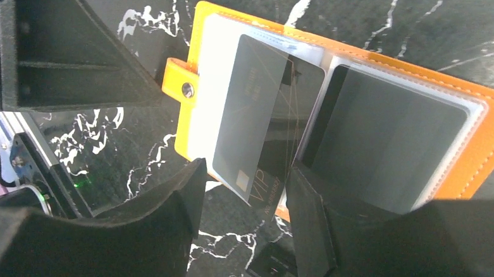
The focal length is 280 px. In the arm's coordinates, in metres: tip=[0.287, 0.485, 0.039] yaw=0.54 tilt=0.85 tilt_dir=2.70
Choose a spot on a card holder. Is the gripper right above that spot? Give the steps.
Card holder: pixel (489, 136)
Spot straight below the gripper: (247, 162)
Offset right in the image ~ 0.101 m
Offset up in the image ~ 0.026 m
Image right, in the arm's axes = (cos(yaw), sin(yaw)) = (cos(0.54), sin(0.54)) = (0.858, 0.514)
Image up, in the arm's axes = (-sin(yaw), cos(yaw)) = (-0.514, 0.858)
Move = offset right * image right + offset up * image up = 0.101 * (0.858, 0.514) + 0.026 * (-0.514, 0.858) = (0.073, 0.074) m
Target = tip + move = (0.287, 0.485) + (0.073, 0.074) = (0.360, 0.559) m
Distance to move = sqrt(0.073**2 + 0.074**2) = 0.104 m
Lined up (within 0.02 m)? 0.104 >= 0.02, so no
